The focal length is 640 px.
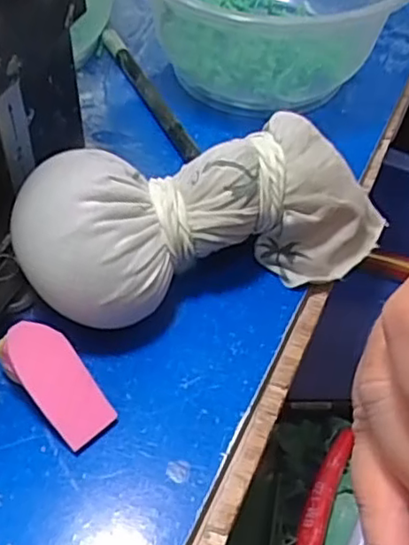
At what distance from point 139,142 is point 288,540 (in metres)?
0.214

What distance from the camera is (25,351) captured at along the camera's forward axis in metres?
0.210

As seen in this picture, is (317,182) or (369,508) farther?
(317,182)

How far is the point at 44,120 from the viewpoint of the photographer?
249mm

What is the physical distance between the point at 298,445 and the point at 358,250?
139 millimetres

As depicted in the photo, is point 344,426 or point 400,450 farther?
point 344,426

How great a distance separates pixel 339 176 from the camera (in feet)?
0.823

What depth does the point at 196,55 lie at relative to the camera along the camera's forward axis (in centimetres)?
31.4

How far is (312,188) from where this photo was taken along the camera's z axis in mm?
240

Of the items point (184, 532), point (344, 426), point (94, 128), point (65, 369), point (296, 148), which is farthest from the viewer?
point (344, 426)

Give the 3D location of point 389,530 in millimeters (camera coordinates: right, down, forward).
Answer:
(48, 66, 160)

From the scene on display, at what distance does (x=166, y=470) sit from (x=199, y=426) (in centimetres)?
2.0

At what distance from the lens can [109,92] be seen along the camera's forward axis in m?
0.338

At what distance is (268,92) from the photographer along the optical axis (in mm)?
310

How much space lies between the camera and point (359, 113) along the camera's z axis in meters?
0.333

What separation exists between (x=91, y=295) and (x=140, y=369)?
36 millimetres

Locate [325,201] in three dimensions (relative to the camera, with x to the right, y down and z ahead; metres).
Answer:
(0.044, -0.025, 0.245)

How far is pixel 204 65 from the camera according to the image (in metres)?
0.314

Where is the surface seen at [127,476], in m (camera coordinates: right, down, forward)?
(-0.026, 0.067, 0.204)

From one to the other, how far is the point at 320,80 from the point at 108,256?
16.0 centimetres

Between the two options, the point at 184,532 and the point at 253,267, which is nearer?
the point at 184,532

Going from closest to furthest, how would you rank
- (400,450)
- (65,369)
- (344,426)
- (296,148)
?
(400,450) → (65,369) → (296,148) → (344,426)

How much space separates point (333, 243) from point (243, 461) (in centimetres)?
9.5
